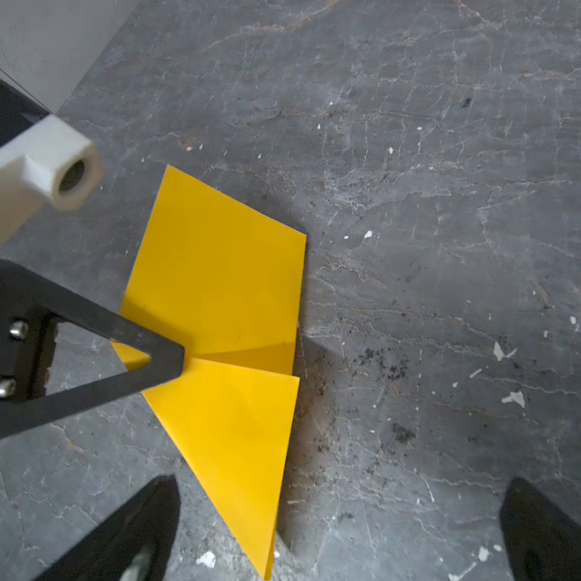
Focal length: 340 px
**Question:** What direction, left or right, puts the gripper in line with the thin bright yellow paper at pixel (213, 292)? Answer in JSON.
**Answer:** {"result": "left"}

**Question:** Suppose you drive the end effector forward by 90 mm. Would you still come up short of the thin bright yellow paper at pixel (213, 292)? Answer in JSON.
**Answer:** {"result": true}

